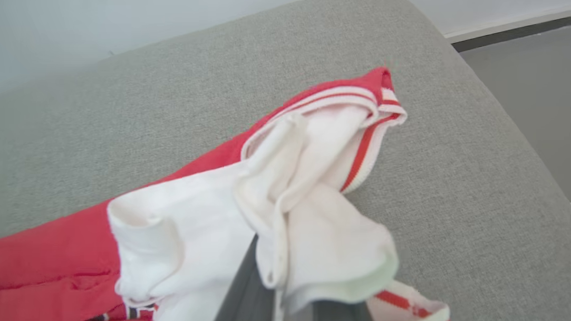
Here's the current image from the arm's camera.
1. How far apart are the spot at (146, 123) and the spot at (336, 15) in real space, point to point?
About 244 millimeters apart.
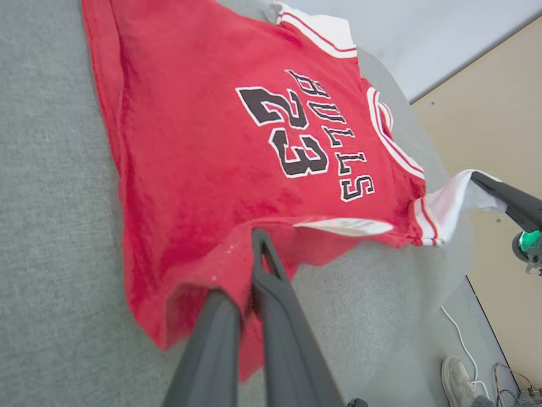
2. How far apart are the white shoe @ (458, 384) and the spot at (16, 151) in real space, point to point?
About 1518 millimeters apart.
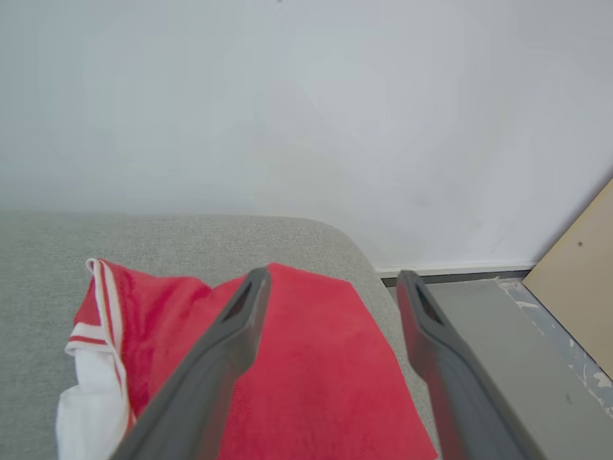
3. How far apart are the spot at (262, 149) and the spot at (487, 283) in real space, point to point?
About 803 millimeters apart.
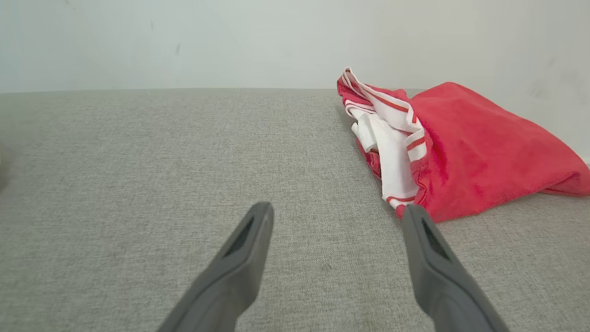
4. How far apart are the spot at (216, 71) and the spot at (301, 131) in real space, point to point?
About 357 millimeters apart.
